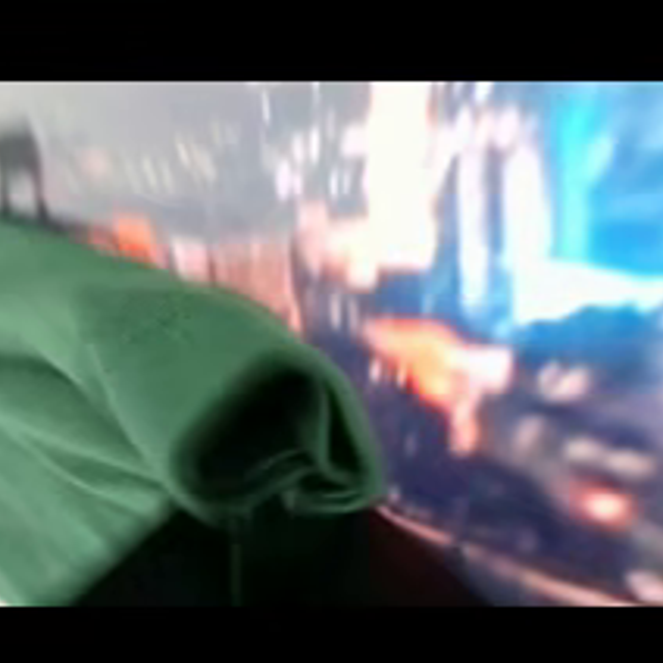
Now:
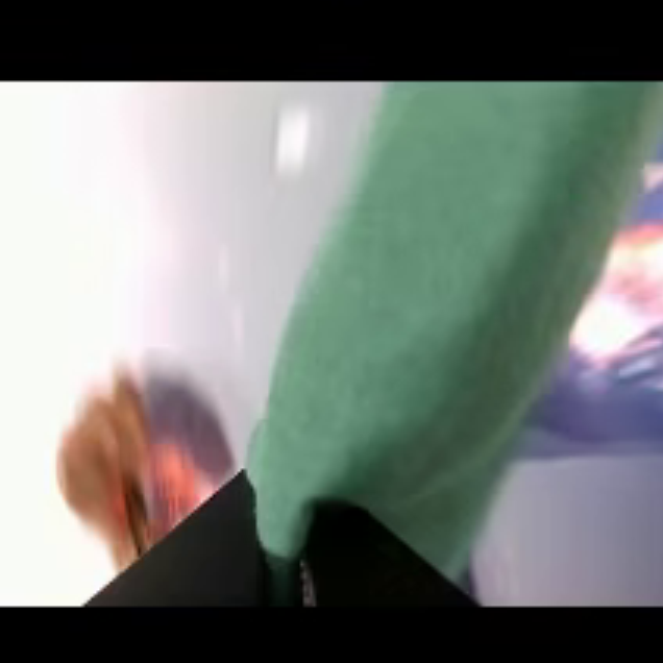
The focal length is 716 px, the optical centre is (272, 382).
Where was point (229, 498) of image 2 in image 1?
on the gripper
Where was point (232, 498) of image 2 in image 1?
on the gripper
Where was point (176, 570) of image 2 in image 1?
on the gripper
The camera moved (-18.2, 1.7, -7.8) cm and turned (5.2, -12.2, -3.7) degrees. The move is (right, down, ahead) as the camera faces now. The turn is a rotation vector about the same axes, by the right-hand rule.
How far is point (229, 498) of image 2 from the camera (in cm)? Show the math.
In image 1: it moves with the camera, so can't triangulate
Depth by eye ≈ 16.7 cm
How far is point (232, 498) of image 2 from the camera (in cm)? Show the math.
In image 1: it moves with the camera, so can't triangulate
Depth by eye ≈ 16.7 cm
